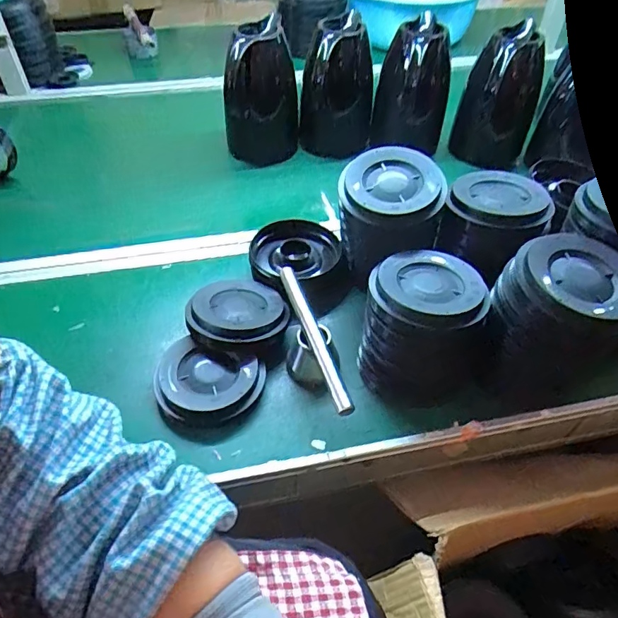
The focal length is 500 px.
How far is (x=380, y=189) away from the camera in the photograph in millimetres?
583

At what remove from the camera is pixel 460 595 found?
556 mm

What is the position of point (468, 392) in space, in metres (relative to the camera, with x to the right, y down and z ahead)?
(0.174, 0.091, 0.545)

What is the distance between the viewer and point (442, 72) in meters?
0.870

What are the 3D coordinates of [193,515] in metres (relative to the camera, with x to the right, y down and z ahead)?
(-0.067, 0.119, 0.284)

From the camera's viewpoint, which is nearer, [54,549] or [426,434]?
[54,549]

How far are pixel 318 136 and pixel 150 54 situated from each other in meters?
0.468

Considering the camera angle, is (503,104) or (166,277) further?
(503,104)

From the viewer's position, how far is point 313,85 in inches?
32.88

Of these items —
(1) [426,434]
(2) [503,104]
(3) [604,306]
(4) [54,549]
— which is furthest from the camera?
(2) [503,104]

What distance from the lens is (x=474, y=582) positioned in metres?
0.566

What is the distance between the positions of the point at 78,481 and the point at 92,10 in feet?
6.501

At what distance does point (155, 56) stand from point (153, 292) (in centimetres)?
71.0

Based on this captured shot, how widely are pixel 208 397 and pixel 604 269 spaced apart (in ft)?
1.383

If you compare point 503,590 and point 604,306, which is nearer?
point 604,306

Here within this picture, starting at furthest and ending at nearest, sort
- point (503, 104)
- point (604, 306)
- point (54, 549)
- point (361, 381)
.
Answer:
point (503, 104) > point (361, 381) > point (604, 306) > point (54, 549)

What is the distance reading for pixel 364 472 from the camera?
62.1 centimetres

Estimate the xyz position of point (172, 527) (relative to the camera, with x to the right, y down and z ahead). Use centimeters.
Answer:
(-7.7, 12.3, 27.7)

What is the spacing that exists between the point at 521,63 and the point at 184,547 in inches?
33.72

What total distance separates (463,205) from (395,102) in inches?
14.97

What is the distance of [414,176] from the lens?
0.588m

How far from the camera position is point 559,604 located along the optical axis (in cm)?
54.2

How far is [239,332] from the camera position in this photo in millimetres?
559
